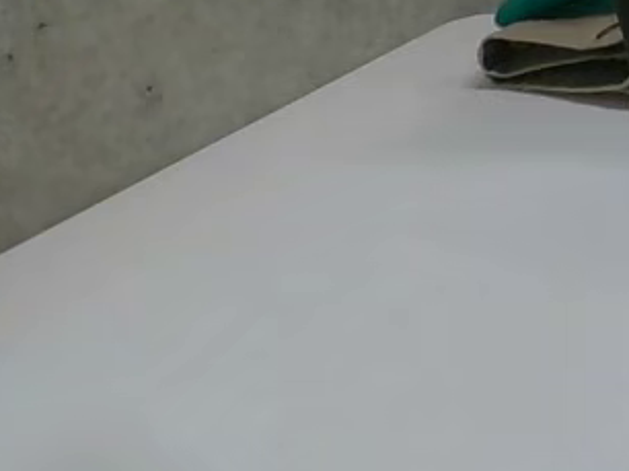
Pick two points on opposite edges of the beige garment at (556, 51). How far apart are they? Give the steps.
Physical size ~ 6.0 cm
Endpoints: (556, 21), (556, 93)
Apparent size = 93 - 21 = 72 px
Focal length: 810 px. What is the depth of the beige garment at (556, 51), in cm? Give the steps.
Depth = focal length * physical size / apparent size = 810 * 6.0 / 72 = 67.5 cm
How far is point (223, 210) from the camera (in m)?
0.636
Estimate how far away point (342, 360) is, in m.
0.406
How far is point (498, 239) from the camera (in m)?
0.472
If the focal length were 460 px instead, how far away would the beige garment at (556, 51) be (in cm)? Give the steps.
Depth = focal length * physical size / apparent size = 460 * 6.0 / 72 = 38.3 cm
